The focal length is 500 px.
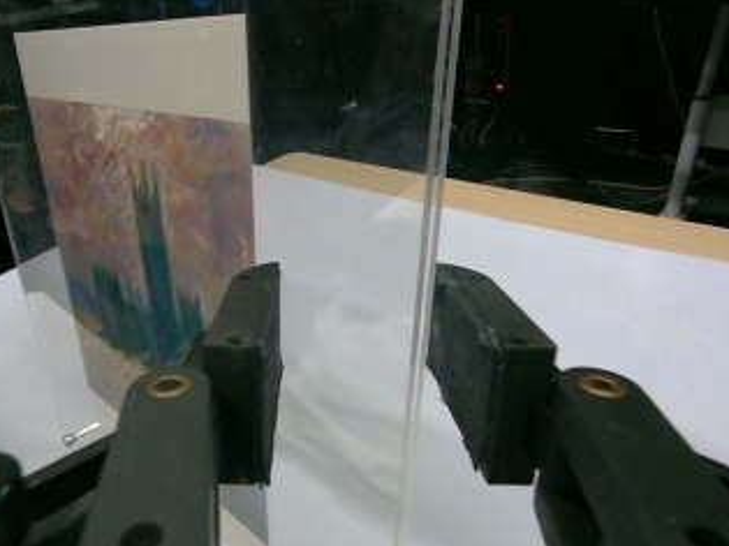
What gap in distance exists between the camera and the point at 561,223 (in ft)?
1.69

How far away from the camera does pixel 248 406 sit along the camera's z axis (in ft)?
0.21

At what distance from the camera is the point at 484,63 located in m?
2.03

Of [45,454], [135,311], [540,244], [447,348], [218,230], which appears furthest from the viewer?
[540,244]

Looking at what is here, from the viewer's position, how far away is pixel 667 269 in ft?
1.32

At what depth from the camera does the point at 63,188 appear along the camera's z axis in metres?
0.18

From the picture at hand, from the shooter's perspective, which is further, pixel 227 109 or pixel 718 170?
pixel 718 170

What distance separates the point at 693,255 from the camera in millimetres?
451

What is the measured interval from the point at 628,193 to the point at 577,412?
2028 millimetres

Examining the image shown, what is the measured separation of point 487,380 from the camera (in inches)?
3.07

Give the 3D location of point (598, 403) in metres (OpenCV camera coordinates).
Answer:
(0.029, 0.017, 0.067)

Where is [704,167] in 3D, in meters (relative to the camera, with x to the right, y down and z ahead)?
(1.132, -0.353, 1.796)

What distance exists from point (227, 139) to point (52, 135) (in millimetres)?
118

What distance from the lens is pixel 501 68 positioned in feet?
6.60

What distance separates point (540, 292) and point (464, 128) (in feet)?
5.64

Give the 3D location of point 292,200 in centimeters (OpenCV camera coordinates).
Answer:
(-1.4, -1.4, 9.7)

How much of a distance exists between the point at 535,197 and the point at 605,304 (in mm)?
221

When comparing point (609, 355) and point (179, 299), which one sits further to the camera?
point (609, 355)

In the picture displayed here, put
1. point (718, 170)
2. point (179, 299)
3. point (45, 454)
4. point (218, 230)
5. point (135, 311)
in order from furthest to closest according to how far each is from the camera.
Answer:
point (718, 170), point (45, 454), point (135, 311), point (179, 299), point (218, 230)

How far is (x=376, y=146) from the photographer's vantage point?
0.282ft

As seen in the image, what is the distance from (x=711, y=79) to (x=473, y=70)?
82.2 centimetres

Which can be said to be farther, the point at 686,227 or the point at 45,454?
the point at 686,227

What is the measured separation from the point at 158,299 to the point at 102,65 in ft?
0.25
